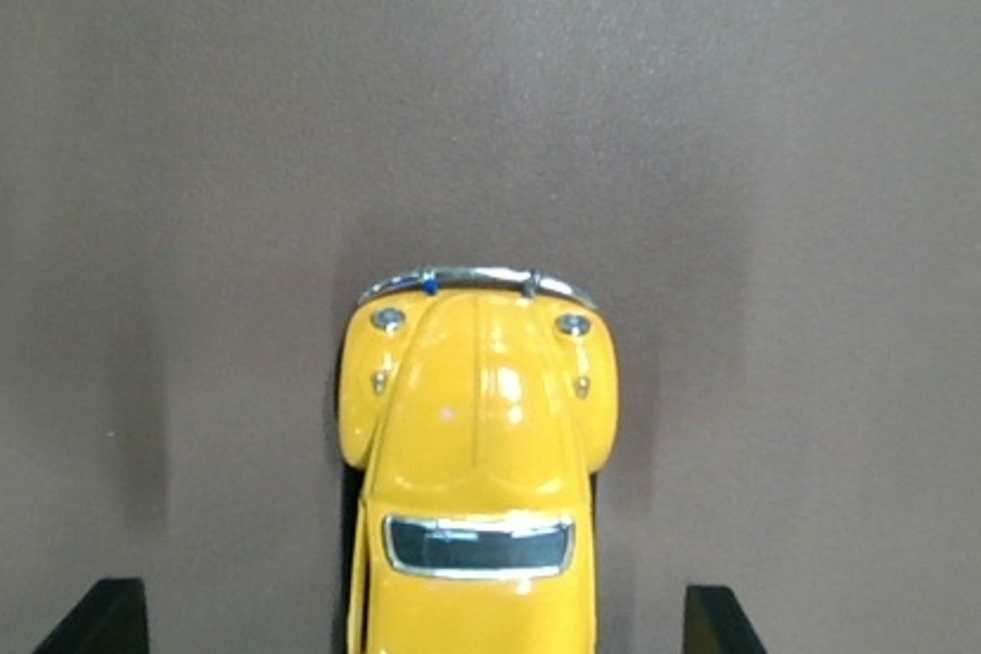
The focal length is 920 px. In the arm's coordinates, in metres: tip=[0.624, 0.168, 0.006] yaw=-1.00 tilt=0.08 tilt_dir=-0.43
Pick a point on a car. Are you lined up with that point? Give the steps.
Car: pixel (472, 576)
Spot straight below the gripper: (424, 605)
Error right in the picture: about 0.007 m
Error up in the picture: about 0.016 m
Picture right, in the arm's axes = (cos(yaw), sin(yaw)) = (cos(-1.00), sin(-1.00)) = (0.540, -0.841)
Picture up, in the arm's axes = (-sin(yaw), cos(yaw)) = (0.841, 0.540)
Move = error right * picture right + error up * picture up = 0.007 * (0.540, -0.841) + 0.016 * (0.841, 0.540) = (0.017, 0.003) m
Target = tip + move = (0.624, 0.168) + (0.017, 0.003) = (0.641, 0.171) m
Length of the move = sqrt(0.017^2 + 0.003^2) = 0.017 m
Lined up (within 0.02 m)? 0.017 < 0.02, so yes
